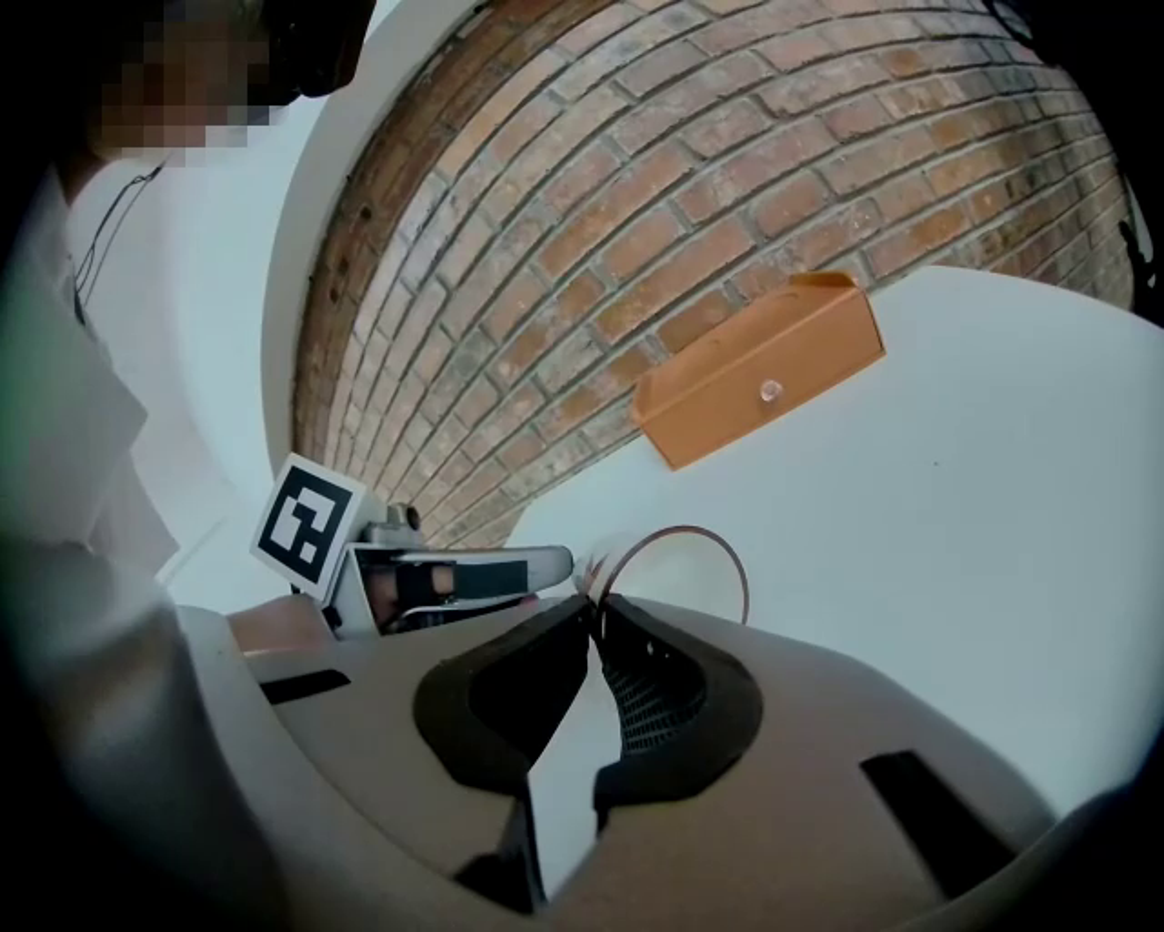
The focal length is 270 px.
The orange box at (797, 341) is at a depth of nineteen centimetres.
